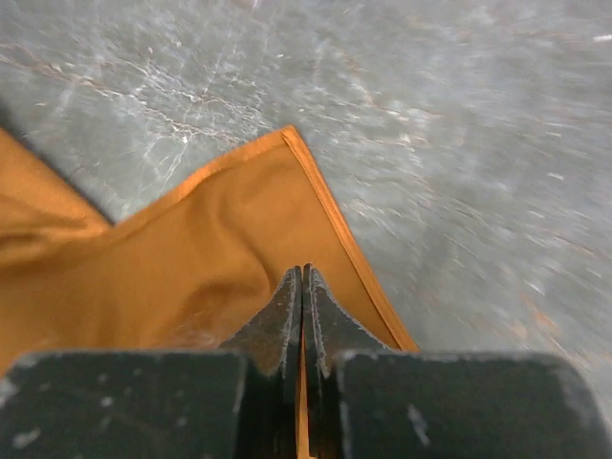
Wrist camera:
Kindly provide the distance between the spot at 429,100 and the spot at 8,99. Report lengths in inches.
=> 9.2 inches
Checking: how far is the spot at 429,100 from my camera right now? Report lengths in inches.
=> 9.6 inches
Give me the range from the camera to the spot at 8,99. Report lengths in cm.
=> 22.1 centimeters
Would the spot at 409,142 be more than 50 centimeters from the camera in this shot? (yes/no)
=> No
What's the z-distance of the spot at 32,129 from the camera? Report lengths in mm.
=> 221 millimeters
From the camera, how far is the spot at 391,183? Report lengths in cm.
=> 23.9 centimeters
